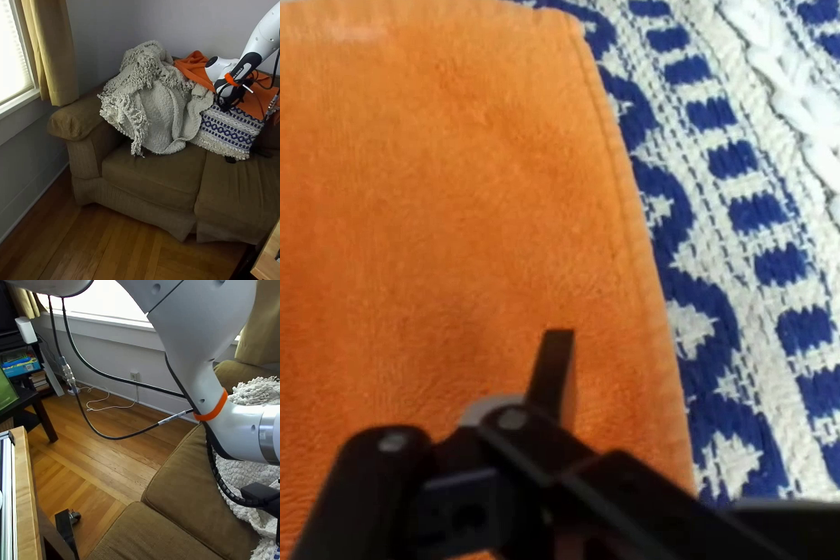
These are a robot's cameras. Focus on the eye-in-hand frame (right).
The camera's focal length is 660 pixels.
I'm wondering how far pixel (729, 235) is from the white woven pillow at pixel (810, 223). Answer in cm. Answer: 3.0 cm
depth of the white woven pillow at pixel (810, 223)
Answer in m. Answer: 0.222 m
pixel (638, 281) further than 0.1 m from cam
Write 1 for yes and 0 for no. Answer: 1
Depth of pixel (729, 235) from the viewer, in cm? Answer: 21.8 cm
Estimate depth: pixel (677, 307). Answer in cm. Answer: 20.9 cm
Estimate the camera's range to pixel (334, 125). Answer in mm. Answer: 215 mm
